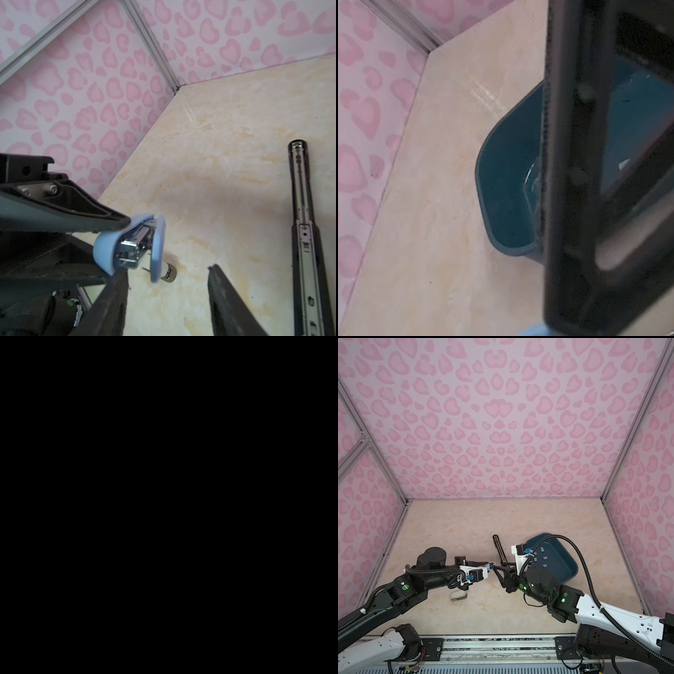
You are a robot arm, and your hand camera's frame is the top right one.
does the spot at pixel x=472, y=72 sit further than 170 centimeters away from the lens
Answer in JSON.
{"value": false}
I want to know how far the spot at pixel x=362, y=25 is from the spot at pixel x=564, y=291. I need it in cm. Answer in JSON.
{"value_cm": 81.7}
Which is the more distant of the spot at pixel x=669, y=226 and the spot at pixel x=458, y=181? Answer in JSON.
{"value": "spot at pixel x=458, y=181"}
